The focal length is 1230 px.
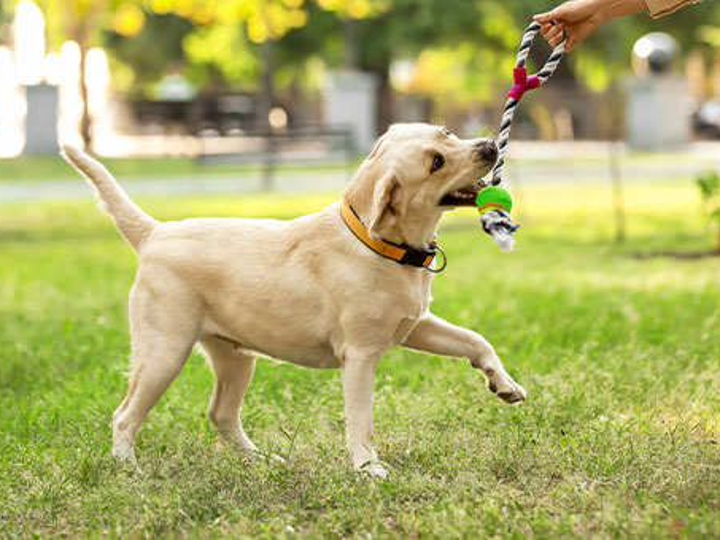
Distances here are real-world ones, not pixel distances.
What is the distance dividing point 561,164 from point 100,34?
3112 centimetres

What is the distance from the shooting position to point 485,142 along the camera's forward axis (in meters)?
4.25

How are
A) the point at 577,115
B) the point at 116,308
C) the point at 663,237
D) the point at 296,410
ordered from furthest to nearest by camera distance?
the point at 577,115, the point at 663,237, the point at 116,308, the point at 296,410

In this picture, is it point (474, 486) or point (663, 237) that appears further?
point (663, 237)

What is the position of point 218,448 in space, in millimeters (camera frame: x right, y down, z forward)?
(-564, 713, 4940)

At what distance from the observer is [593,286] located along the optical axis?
345 inches

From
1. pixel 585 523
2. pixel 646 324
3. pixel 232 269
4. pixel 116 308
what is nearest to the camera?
pixel 585 523

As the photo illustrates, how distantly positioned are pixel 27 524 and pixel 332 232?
144 centimetres

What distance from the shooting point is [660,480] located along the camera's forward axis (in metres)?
3.99

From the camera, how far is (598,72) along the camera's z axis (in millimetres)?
49648

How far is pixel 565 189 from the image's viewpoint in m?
19.6

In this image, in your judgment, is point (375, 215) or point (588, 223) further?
point (588, 223)

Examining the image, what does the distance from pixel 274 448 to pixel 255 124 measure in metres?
31.2

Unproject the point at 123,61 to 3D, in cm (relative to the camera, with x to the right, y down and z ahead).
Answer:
(-1110, -980, 5822)

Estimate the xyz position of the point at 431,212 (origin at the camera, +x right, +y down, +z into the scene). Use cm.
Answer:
(25, -20, 434)

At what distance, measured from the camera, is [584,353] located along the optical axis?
6294 mm

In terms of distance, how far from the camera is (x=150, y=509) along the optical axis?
159 inches

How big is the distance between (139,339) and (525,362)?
7.26 ft

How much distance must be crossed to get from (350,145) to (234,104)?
1426cm

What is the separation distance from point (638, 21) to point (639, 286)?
33.4 m

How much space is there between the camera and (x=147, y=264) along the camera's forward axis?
15.4ft

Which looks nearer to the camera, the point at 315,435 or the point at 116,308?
the point at 315,435

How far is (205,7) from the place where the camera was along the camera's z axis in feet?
103
